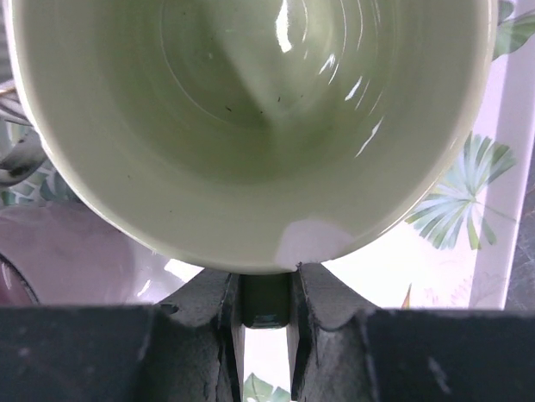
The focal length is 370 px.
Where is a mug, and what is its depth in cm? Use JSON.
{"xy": [251, 116], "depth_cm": 14.6}
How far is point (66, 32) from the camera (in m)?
0.089
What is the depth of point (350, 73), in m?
0.134
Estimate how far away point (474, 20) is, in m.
0.089
